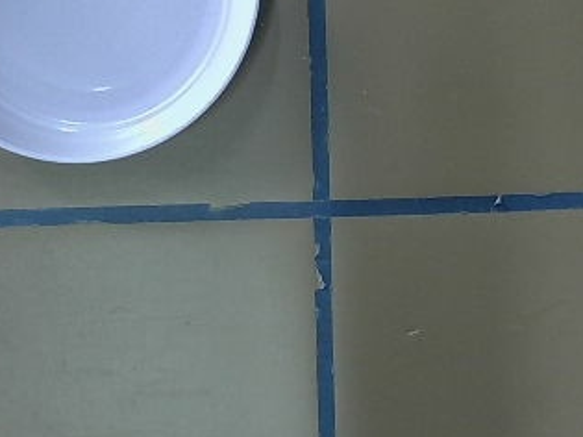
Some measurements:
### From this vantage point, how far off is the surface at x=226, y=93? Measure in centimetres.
50 centimetres.

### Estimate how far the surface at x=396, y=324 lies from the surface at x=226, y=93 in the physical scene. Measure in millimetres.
169 millimetres.

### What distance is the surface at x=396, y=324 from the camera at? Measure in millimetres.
507 millimetres.

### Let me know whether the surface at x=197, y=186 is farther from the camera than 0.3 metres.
Yes.

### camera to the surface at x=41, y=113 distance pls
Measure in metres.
0.49 metres.

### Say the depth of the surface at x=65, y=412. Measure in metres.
0.52 metres.

